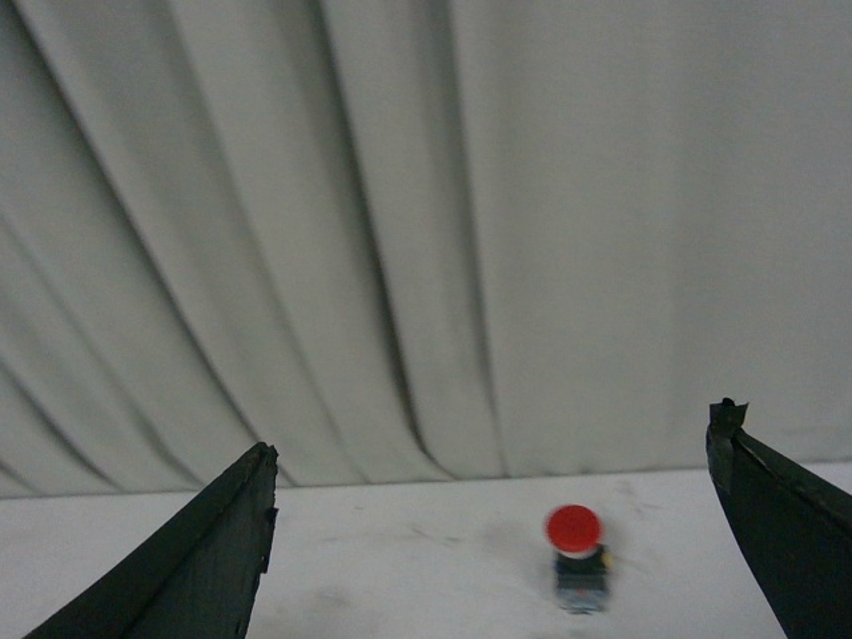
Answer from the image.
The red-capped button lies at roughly 35.3 cm from the camera.
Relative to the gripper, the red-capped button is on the right.
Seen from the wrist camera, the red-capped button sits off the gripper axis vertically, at 22.6 cm down.
